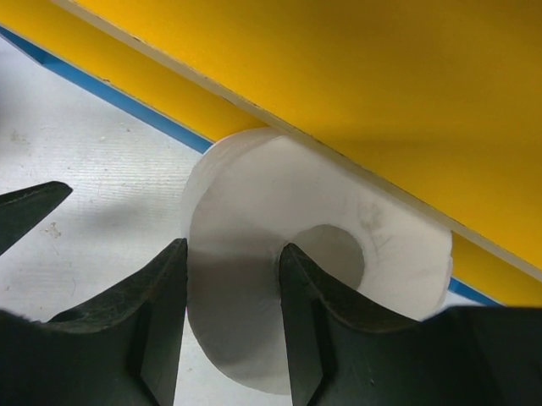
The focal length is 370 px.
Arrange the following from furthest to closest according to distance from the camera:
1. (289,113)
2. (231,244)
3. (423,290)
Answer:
(423,290)
(231,244)
(289,113)

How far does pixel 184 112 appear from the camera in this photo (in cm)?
23.5

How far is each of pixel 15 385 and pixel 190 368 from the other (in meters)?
0.39

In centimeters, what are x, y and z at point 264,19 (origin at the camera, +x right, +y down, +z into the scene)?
(-0.2, -5.5, 11.0)

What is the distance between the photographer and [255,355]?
144 millimetres

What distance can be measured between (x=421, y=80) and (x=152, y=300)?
0.10 meters

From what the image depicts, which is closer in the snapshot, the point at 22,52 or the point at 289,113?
the point at 289,113

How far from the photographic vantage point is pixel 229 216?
0.13 meters

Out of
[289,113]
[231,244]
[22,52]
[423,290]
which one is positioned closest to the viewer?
[289,113]

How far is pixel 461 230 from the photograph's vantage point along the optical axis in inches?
5.22

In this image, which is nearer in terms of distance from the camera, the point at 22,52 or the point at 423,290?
the point at 423,290

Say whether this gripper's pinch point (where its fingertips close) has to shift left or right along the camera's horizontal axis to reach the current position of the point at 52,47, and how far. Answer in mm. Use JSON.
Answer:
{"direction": "left", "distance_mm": 122}

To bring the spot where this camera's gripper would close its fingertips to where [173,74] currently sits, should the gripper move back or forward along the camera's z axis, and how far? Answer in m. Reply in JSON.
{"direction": "forward", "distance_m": 0.084}

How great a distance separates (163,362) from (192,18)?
0.318 ft

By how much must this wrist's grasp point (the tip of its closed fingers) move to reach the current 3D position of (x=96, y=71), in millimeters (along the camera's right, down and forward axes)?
(-95, -102, 76)

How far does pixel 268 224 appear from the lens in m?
0.14

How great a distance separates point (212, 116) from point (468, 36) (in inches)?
6.09

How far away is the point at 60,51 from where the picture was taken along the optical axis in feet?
0.72

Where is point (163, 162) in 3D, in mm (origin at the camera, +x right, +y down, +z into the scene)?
(-112, -41, 371)

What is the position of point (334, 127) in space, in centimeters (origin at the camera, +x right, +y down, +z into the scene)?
(1.9, -2.3, 11.6)

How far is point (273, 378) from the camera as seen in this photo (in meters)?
0.15

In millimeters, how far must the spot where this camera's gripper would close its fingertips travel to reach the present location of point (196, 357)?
285

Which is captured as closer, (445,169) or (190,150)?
(445,169)

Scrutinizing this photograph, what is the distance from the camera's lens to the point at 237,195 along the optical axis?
13.1 cm

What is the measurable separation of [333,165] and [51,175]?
32.6 cm

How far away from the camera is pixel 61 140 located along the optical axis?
0.35 m

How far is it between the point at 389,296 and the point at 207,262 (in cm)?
7.5
